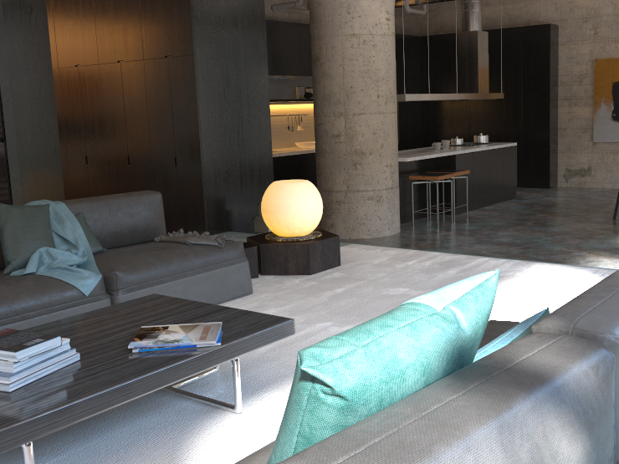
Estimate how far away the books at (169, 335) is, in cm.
286.5
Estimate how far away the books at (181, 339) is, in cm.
286.3
